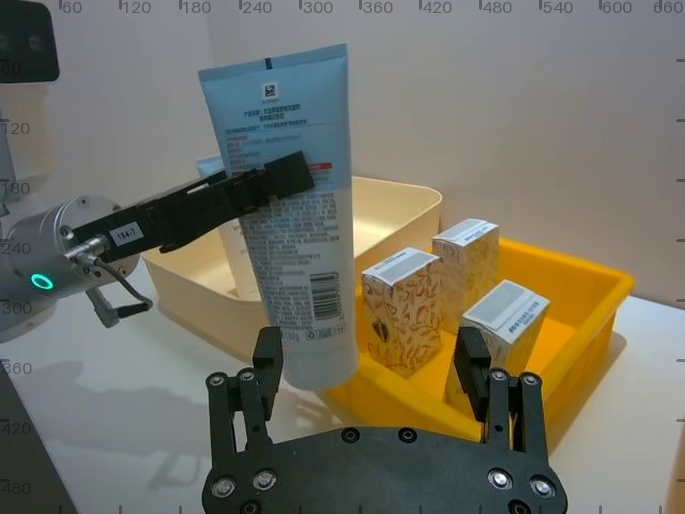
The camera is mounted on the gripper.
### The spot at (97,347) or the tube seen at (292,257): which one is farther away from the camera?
spot at (97,347)

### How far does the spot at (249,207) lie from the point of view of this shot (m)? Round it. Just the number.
0.20

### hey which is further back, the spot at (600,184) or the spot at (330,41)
spot at (330,41)

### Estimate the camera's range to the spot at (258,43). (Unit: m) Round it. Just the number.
0.72

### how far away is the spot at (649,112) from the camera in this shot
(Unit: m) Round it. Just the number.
0.39

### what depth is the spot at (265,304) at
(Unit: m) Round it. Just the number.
0.24

